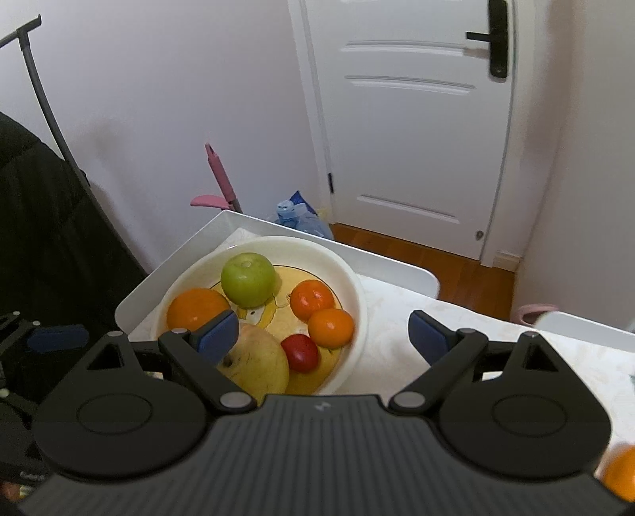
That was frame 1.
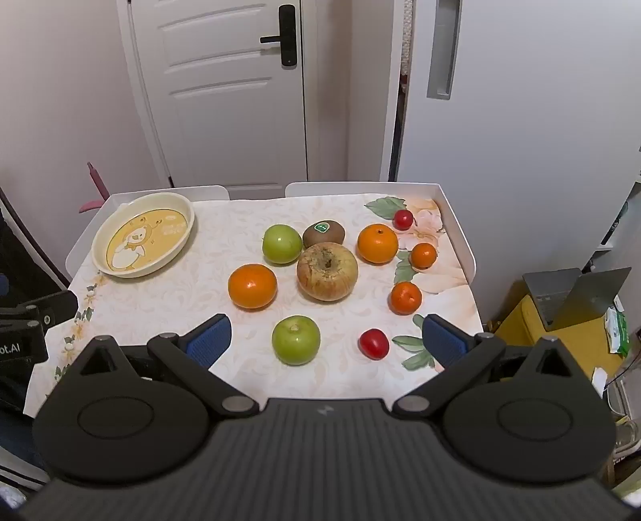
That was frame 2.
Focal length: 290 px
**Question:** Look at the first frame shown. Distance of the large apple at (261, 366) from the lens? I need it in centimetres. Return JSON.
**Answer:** {"value_cm": 17.8}

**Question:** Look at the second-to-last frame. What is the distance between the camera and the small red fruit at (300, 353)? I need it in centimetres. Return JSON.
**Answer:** {"value_cm": 21.9}

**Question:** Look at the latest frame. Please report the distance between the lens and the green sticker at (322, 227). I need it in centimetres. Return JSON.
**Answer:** {"value_cm": 42.4}

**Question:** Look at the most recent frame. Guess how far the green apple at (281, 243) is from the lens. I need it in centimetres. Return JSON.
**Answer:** {"value_cm": 39.7}

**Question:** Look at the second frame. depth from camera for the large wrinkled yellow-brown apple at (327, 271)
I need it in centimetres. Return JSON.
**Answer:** {"value_cm": 34.3}

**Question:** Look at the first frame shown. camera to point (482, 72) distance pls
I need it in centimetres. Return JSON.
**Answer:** {"value_cm": 74.0}

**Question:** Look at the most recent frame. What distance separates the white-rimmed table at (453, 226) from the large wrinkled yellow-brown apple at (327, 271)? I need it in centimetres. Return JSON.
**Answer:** {"value_cm": 23.0}

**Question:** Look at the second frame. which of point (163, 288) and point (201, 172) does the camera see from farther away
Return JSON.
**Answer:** {"value": "point (201, 172)"}

